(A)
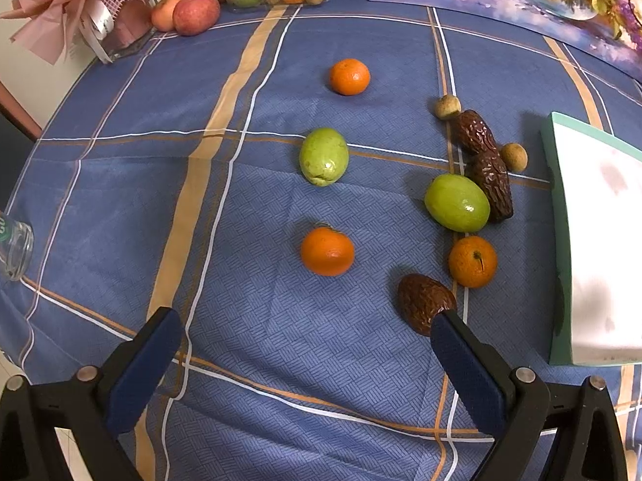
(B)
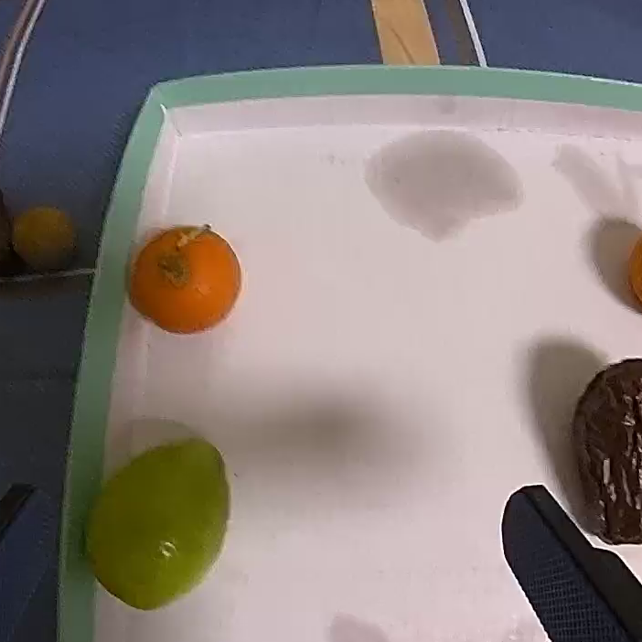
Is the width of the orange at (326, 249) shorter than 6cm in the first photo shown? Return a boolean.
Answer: True
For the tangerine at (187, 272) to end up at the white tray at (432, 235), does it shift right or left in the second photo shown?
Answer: right
